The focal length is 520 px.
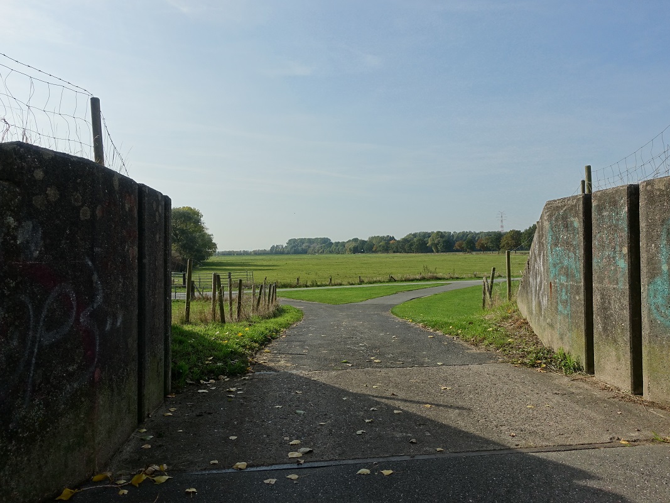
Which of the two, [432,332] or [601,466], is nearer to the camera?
[601,466]

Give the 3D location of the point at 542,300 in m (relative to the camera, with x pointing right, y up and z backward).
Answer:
(3.57, -0.84, -8.95)

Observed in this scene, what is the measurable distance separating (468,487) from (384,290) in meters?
36.7

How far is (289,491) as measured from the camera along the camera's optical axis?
3718 millimetres

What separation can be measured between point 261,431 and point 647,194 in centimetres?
486

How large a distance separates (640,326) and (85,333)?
5785mm

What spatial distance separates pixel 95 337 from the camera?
413cm

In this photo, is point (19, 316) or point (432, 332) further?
point (432, 332)

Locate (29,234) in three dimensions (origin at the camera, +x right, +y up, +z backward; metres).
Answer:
(-2.05, 0.12, -3.47)

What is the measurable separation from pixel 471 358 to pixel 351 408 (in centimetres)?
348

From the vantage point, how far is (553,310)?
8187mm

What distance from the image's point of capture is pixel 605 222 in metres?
6.53

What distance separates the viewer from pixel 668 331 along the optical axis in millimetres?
5434

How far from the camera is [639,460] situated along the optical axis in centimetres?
416

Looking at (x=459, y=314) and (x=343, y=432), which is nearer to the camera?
(x=343, y=432)

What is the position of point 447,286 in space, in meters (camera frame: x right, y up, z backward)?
(9.56, -2.97, -44.16)

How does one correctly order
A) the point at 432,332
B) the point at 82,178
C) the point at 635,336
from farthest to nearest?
the point at 432,332 → the point at 635,336 → the point at 82,178

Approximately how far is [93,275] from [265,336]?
24.8ft

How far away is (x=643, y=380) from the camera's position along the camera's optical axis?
5844mm

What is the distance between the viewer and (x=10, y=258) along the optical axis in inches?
130

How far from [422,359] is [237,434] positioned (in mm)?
4382

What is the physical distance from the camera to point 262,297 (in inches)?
752

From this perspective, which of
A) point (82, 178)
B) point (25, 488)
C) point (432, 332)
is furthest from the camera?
point (432, 332)
